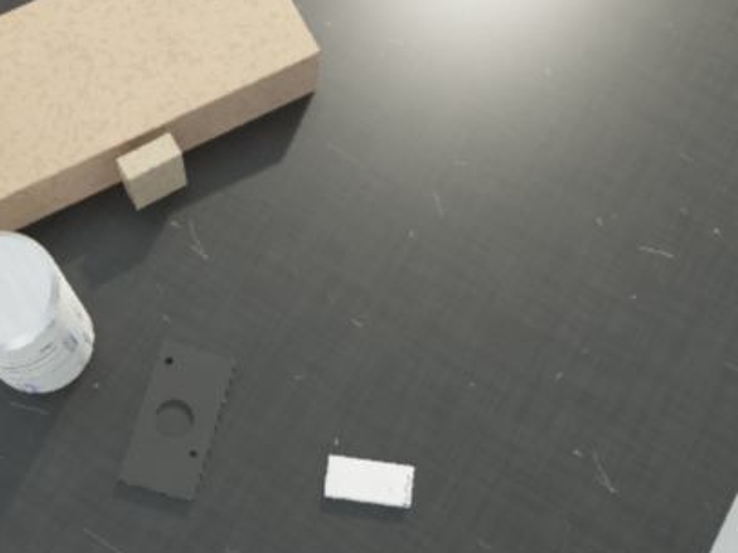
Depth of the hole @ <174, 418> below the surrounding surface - 0.4 centimetres
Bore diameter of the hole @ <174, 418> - 2.4 centimetres
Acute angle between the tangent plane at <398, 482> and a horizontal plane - 0 degrees
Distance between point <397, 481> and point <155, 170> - 23.8 centimetres
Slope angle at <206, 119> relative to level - 90 degrees
